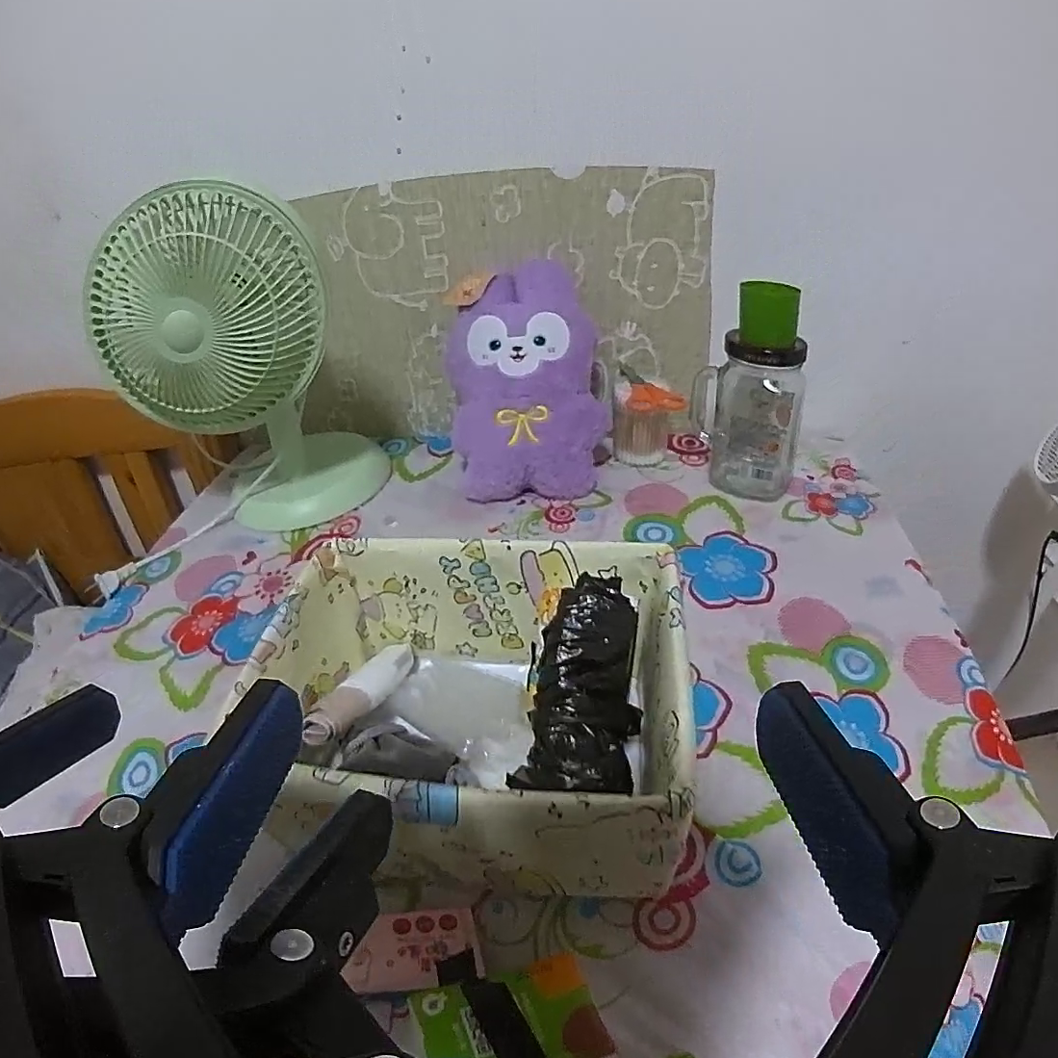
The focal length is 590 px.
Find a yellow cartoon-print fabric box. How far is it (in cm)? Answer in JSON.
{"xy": [562, 846], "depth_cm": 20.0}
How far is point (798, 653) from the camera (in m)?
0.355
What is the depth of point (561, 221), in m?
0.523
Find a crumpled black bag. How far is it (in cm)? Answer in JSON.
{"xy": [586, 692], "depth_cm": 25.0}
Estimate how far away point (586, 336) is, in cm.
51.9
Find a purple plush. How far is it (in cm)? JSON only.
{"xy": [524, 394], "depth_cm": 50.0}
